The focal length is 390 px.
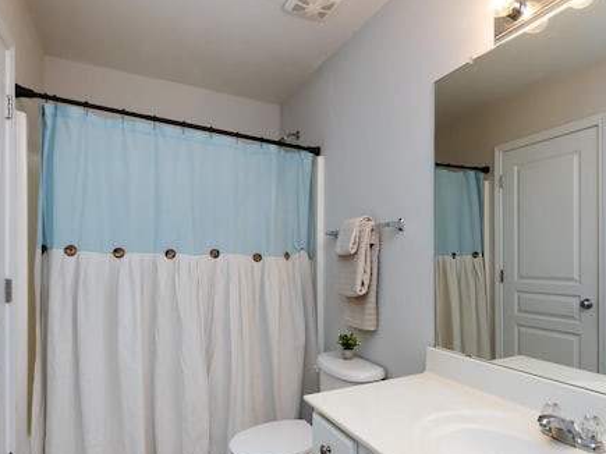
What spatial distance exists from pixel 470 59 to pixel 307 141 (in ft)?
4.47

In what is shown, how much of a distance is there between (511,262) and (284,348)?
1414 mm

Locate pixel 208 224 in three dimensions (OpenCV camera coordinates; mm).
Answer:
(-483, 1, 2153)

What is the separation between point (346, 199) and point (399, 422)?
4.32ft

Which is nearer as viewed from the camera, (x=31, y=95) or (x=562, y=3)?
(x=562, y=3)

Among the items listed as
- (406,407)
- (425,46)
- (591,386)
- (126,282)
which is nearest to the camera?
(591,386)

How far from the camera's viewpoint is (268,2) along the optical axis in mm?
1918

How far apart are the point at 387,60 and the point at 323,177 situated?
2.53ft

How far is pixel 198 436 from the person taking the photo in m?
1.96

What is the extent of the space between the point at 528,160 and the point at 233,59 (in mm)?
1844

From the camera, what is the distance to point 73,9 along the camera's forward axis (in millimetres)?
2083

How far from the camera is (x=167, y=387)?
1961 mm

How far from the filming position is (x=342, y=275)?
6.24 ft

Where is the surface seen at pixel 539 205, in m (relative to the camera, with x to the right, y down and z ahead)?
(0.72, -0.06, 1.12)

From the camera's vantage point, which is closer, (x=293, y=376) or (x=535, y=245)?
(x=535, y=245)

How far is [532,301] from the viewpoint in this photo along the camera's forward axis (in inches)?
44.1

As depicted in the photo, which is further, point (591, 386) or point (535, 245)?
point (535, 245)

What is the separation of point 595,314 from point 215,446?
188cm

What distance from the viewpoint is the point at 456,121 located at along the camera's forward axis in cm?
139

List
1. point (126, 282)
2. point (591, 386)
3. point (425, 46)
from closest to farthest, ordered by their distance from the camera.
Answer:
point (591, 386), point (425, 46), point (126, 282)

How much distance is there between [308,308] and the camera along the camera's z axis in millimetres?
2309

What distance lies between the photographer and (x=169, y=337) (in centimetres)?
199

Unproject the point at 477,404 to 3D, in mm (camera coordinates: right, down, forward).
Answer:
(519, 530, 1072)
